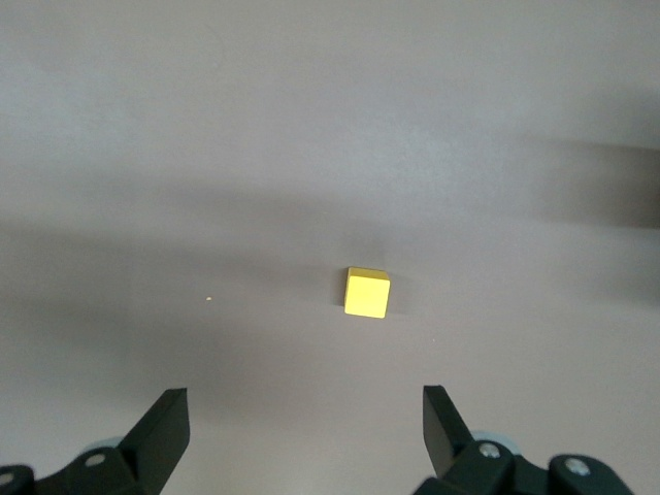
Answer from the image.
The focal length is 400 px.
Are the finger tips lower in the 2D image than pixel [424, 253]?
Yes
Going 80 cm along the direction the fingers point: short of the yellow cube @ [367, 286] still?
No
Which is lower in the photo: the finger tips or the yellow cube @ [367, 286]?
The finger tips
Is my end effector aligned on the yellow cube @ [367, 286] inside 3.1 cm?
No
